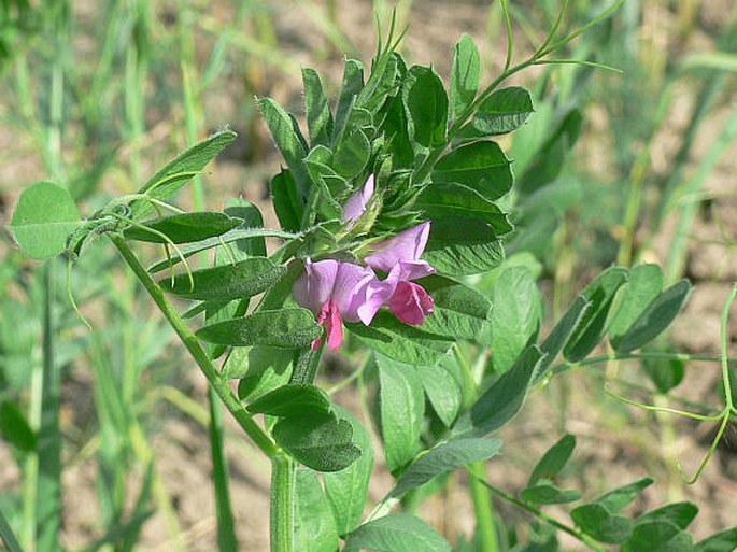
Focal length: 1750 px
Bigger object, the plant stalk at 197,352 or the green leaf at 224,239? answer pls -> plant stalk
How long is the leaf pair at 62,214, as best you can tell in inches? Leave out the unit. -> 1.9
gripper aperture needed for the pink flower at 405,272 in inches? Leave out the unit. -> 0.5
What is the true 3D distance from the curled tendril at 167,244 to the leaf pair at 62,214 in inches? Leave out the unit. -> 1.0
